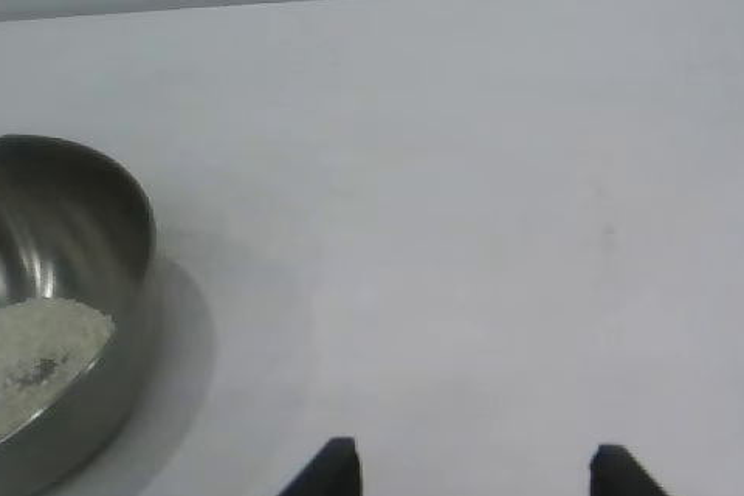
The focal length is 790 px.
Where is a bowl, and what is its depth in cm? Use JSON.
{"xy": [68, 231], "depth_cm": 39.1}
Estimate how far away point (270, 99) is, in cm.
51.7
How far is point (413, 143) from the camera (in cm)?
48.0
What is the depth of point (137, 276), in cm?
37.0
